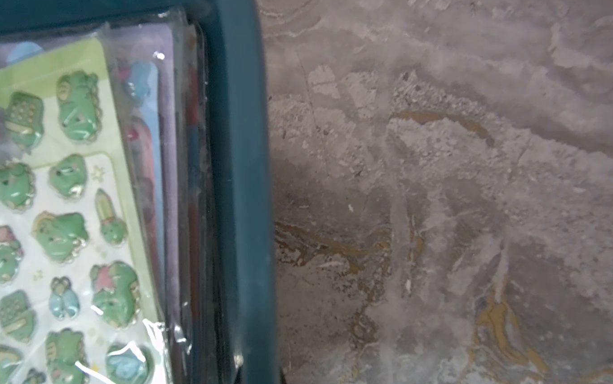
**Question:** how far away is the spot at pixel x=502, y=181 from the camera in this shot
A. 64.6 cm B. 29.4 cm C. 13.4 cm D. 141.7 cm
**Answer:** C

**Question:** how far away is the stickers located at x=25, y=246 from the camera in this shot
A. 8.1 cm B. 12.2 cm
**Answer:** A

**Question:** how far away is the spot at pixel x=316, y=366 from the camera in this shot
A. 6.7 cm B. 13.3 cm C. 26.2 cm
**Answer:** B

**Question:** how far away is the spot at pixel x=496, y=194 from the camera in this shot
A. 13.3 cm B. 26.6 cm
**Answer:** A

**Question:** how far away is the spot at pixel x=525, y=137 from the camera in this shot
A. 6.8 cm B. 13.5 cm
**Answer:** B

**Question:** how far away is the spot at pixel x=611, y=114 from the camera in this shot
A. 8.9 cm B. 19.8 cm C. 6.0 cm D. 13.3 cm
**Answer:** D

